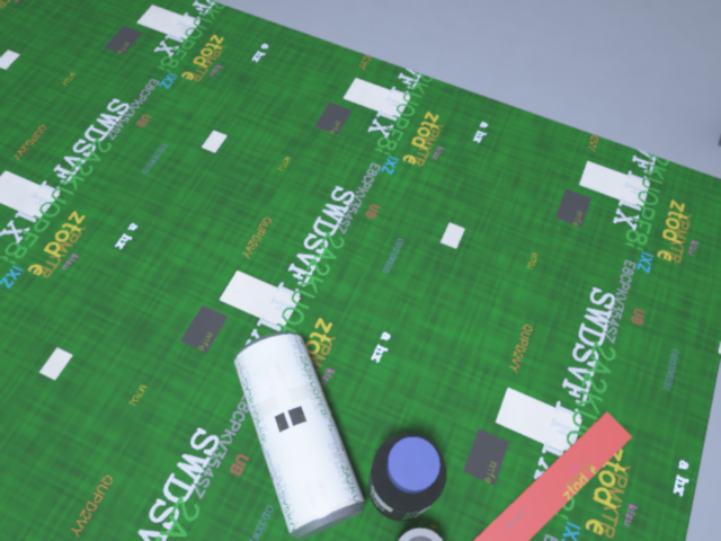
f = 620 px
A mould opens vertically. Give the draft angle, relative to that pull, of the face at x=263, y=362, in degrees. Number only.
75
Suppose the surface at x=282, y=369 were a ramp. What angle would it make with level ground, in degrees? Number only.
9
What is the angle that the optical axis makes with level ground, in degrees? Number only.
63
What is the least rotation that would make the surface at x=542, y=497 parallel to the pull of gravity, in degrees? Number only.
90
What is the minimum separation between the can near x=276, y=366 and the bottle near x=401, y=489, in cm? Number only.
0.6
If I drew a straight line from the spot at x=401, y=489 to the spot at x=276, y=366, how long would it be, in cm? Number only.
12.2
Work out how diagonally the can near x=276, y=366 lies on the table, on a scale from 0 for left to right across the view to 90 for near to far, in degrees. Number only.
68
